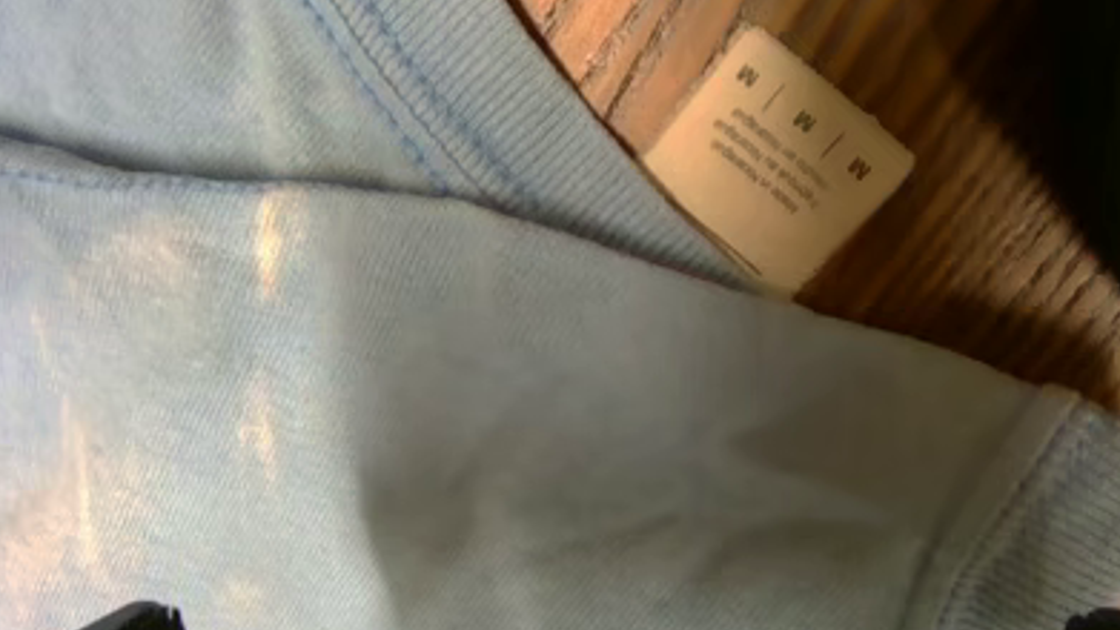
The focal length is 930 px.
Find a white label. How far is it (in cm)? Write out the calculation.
Location: (780, 164)
Edges: (694, 95), (853, 231)
Apparent span = √((853 - 694)² + (231 - 95)²) = 209 px
Physical span ≈ 2.6 cm
Depth = focal length × physical span / apparent span = 930 × 2.6 / 209 = 11.6 cm
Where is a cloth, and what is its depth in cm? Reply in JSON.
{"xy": [233, 322], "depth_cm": 13.3}
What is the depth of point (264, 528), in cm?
14.3
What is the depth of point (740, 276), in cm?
11.9
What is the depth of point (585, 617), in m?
0.139
